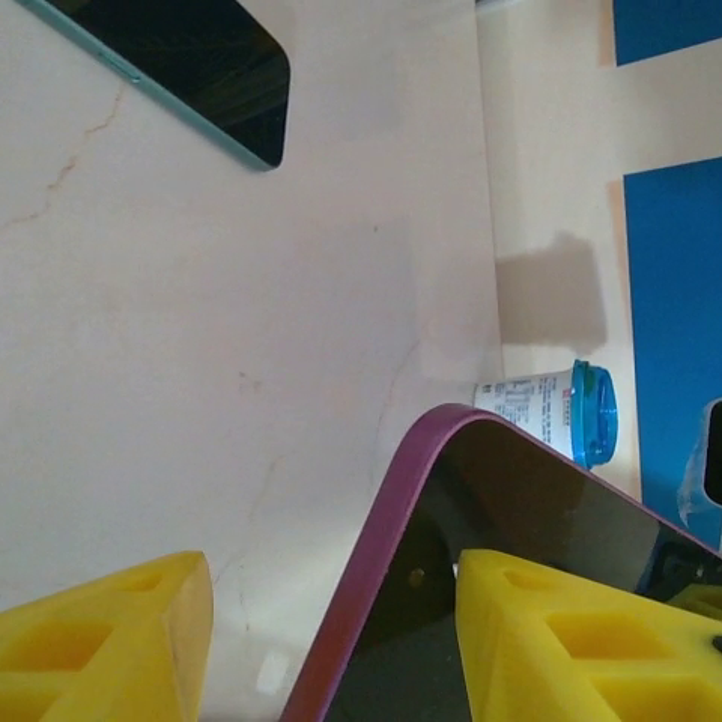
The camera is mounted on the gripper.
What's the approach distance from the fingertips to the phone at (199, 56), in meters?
0.218 meters
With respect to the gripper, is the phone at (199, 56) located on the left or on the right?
left
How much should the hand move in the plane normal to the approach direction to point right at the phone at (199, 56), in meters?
0.057 meters to the left, 0.080 meters up
